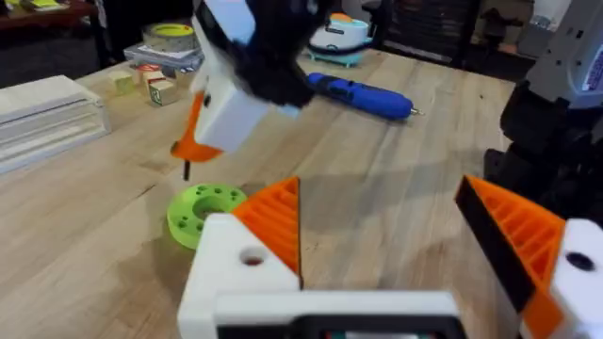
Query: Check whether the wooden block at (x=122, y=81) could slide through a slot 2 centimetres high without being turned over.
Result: No.
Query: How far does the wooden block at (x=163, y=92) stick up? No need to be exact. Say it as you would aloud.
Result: Three centimetres.
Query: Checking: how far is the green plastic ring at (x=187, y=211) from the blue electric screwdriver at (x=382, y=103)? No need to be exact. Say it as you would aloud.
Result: Thirty-nine centimetres.
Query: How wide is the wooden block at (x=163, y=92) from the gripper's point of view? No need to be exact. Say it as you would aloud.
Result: Four centimetres.
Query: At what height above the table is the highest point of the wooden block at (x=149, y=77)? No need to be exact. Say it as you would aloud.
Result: Three centimetres.
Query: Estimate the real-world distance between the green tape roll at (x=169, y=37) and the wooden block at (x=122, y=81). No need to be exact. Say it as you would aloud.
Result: Fourteen centimetres.
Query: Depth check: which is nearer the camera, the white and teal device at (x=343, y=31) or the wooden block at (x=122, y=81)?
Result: The wooden block.
